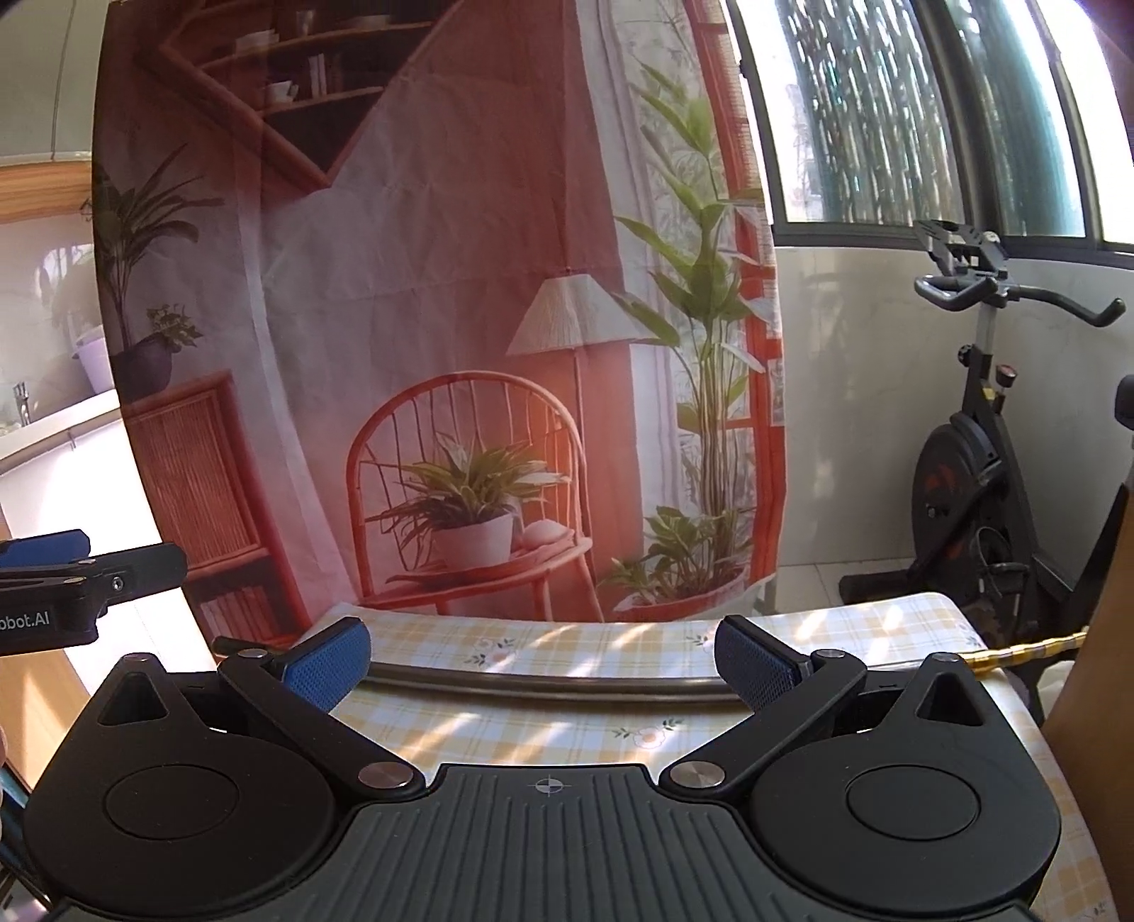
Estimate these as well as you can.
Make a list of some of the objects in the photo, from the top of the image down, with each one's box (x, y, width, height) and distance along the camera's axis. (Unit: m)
1. printed fabric backdrop: [91, 0, 694, 643], 0.756 m
2. long metal rod: [213, 629, 874, 75], 0.551 m

